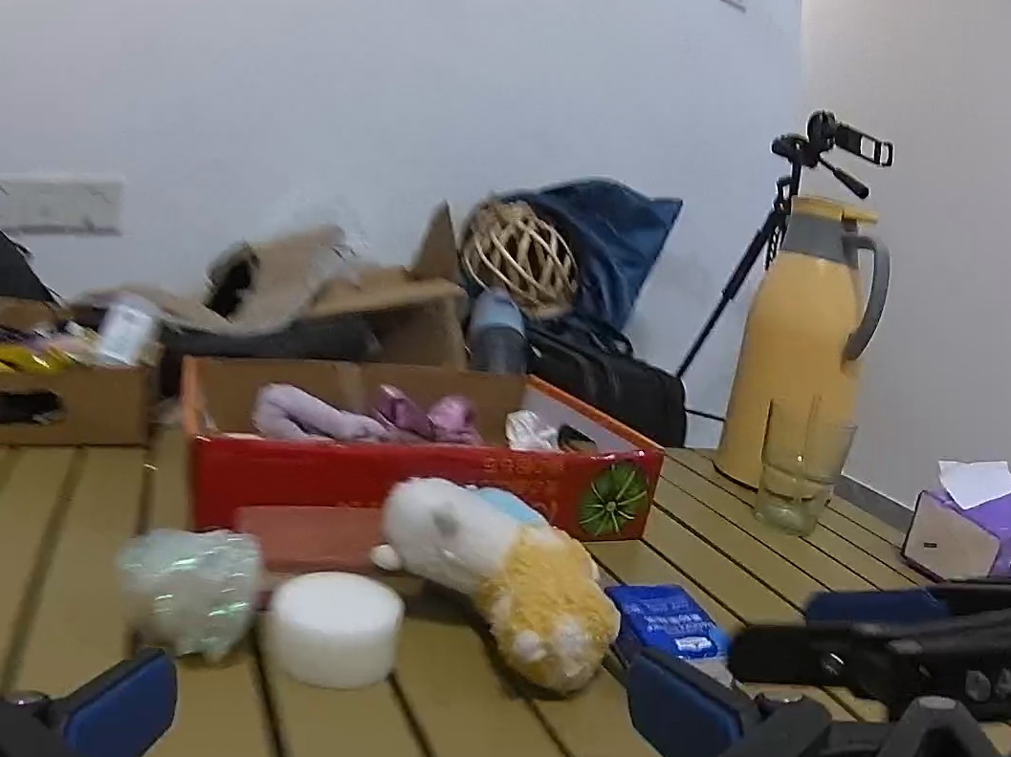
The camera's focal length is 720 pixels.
will need to grip the white foam puck, how wide is it
Roughly is fine.

0.06m

Between the brown box at pixel [30, 401] and the blue packet at pixel [668, 627], what's the distance? Roughly is fine.

0.50m

the blue packet or the brown box at pixel [30, 401] nearer to camera

The blue packet

How far would I have to move to get from the purple tissue box at pixel [976, 521] to the yellow jug at pixel [810, 352] in a straight line? Roughly is fine.

0.24m

Say the depth of the purple tissue box at pixel [976, 521]. Roughly is fine.

0.46m

